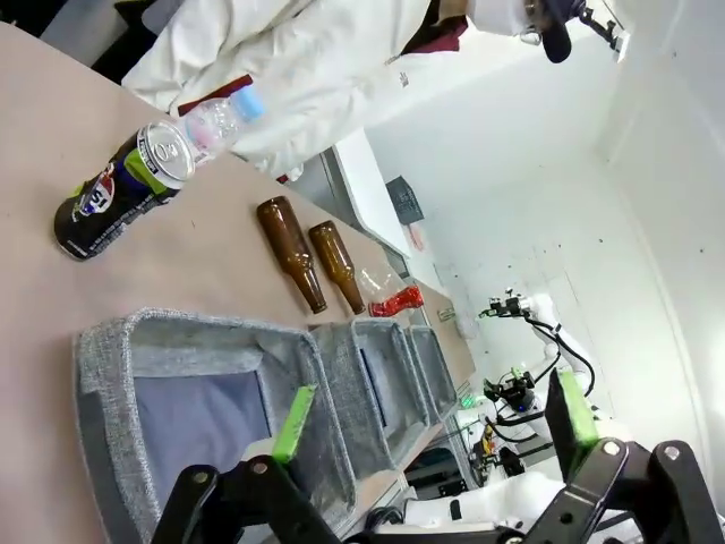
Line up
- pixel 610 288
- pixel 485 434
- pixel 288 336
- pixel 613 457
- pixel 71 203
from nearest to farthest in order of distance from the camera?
1. pixel 613 457
2. pixel 71 203
3. pixel 288 336
4. pixel 485 434
5. pixel 610 288

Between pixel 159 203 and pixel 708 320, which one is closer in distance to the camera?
pixel 159 203

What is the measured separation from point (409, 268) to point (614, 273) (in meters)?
2.162

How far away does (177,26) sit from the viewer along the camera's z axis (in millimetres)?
551

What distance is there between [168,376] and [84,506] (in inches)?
5.90

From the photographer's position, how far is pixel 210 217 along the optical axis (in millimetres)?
508

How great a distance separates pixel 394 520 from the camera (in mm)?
874

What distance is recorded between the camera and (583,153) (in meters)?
3.217

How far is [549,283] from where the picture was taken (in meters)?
3.319

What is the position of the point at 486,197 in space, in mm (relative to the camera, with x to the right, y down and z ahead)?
(1143, -742, 3630)

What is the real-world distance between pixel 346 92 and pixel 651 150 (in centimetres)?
260.0

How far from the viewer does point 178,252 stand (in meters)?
0.427

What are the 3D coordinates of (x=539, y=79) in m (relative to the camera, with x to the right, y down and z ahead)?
(1.084, -1.213, 2.152)

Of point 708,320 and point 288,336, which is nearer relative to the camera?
point 288,336

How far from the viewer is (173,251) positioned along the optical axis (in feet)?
1.381

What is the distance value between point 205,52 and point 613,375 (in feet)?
11.840

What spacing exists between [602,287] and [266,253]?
333.7 cm

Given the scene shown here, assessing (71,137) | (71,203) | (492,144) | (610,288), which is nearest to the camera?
(71,203)

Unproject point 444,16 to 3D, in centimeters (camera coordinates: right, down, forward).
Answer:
(15.3, -48.8, 64.8)

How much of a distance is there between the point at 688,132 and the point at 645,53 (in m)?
0.514

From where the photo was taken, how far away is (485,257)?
141.00 inches

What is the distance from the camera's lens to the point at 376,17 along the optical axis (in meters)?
0.601

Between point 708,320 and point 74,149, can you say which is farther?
point 708,320
